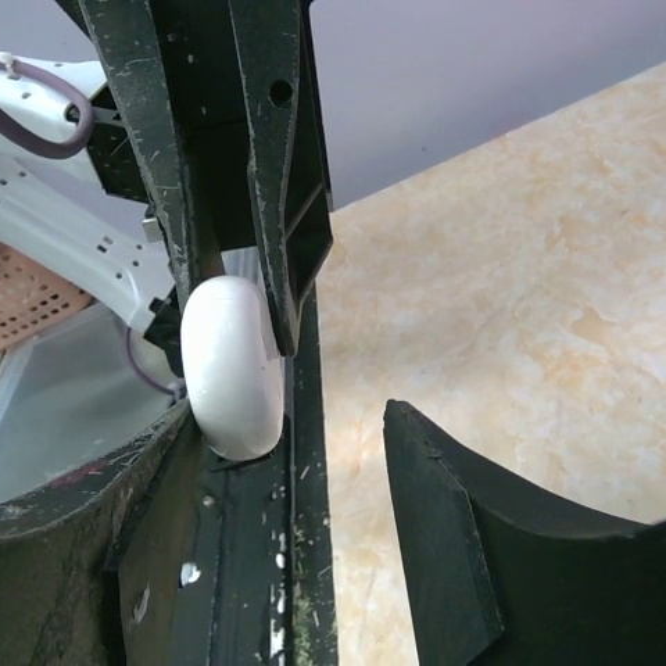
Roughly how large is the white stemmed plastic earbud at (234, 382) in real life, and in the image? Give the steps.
Real span: about 4.8 cm
Edges: (221, 276), (244, 459)
Apparent span = sqrt((244 - 221)^2 + (459 - 276)^2) = 184 px
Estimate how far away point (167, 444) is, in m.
0.109
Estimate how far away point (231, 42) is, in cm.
18.0
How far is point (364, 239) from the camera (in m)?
0.663
